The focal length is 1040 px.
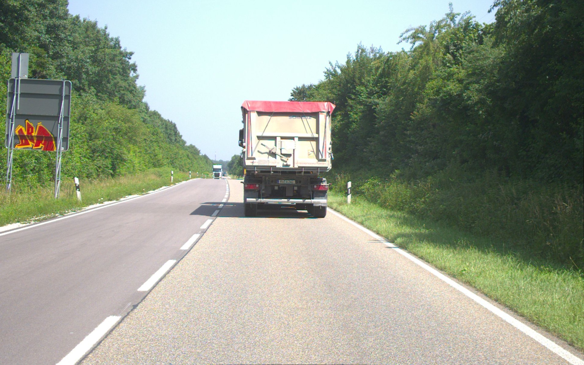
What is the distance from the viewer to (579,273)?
14774 millimetres

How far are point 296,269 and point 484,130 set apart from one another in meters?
22.3

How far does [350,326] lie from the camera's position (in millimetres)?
9983

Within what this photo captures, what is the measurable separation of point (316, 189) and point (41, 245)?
1243cm

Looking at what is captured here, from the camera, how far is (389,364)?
8134 mm

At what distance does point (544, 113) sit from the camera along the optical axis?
1085 inches

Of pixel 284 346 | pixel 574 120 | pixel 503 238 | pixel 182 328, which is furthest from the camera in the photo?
pixel 574 120

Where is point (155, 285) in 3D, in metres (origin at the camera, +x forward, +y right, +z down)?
(13.13, -1.69, 1.33)

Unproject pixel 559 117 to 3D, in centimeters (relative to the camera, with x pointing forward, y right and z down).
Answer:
(2745, 710, -160)

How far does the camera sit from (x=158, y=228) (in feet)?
78.4

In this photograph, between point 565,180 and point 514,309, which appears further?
point 565,180

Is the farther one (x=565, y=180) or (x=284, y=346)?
(x=565, y=180)

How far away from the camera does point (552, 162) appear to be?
26097mm

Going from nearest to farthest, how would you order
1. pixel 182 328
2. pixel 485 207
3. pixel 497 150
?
1. pixel 182 328
2. pixel 485 207
3. pixel 497 150

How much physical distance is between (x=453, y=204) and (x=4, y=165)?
1661 centimetres

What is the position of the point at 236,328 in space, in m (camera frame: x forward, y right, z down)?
(9.87, -0.51, 1.41)

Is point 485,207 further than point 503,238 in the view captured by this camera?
Yes

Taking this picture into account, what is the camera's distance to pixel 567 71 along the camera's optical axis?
27720mm

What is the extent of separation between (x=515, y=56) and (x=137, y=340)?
22.4 m

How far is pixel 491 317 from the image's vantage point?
10.8 metres

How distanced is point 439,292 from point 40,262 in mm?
6233

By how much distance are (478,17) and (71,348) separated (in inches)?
1650

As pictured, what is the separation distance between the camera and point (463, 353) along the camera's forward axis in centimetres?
858
